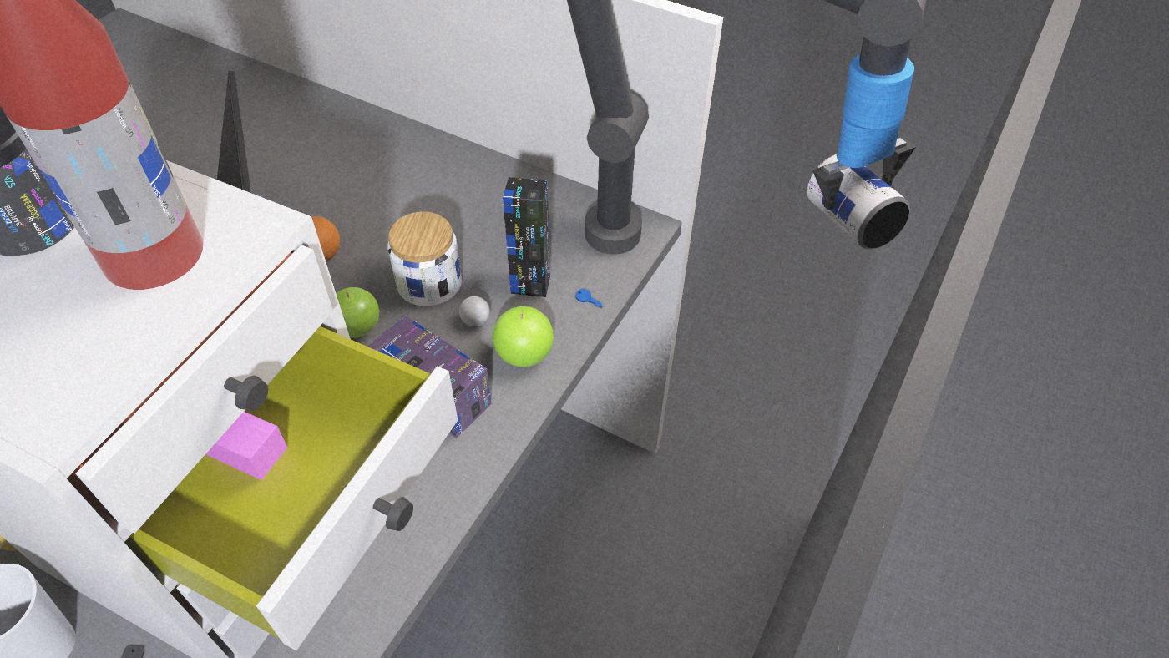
Is the can @ column 863, row 206 nearer the camera than the key @ column 587, row 297 is? True or false?
true
How far into the scene is the box @ column 527, row 235, counting from the camera?
109.5 cm
how much further back is the jar @ column 424, row 258 compared to the surface at column 154, row 291
43.8 cm
